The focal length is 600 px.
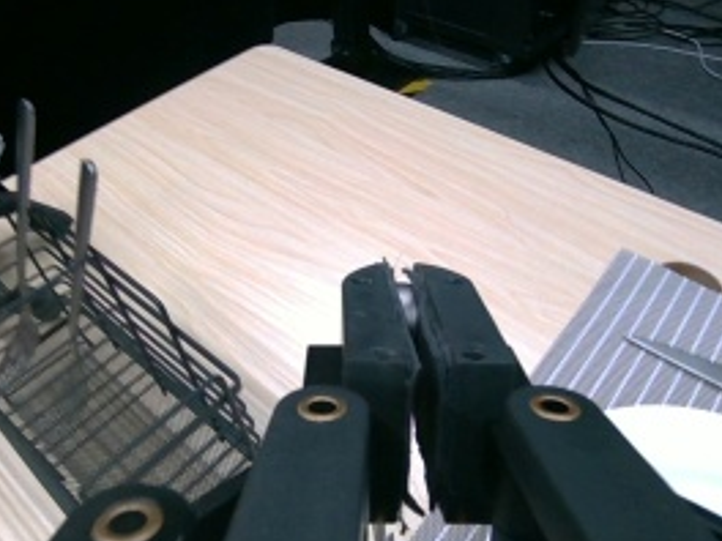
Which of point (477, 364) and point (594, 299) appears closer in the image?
point (477, 364)

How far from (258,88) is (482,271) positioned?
1.156ft

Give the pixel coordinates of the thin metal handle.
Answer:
[400, 304]

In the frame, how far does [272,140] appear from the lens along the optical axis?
1.932ft

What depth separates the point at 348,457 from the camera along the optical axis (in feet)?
0.203

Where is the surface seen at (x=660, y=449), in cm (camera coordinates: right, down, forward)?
(16.2, 9.7, 32.2)

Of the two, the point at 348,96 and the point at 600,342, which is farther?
the point at 348,96

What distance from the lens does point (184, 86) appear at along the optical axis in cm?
66.8

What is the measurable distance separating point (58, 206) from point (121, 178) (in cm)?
6.1

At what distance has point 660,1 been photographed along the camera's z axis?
2108 mm

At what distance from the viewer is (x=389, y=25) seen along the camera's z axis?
174.2 cm

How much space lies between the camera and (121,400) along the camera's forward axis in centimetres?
39.3

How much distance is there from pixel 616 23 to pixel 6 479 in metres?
2.203

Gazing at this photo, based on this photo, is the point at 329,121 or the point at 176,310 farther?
the point at 329,121

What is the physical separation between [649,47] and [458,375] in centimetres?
216.0

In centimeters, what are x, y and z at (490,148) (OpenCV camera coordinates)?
(12.2, -11.5, 56.5)

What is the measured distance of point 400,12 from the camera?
1883 mm

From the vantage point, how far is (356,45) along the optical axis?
5.529ft
